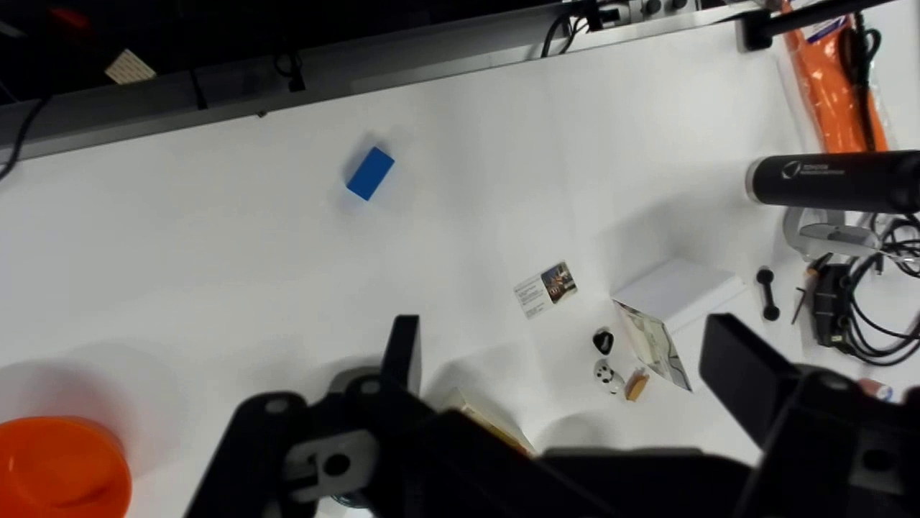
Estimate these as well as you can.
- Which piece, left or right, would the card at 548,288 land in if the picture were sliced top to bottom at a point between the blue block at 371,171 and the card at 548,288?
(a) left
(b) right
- b
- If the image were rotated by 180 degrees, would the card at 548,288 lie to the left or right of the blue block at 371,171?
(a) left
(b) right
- a
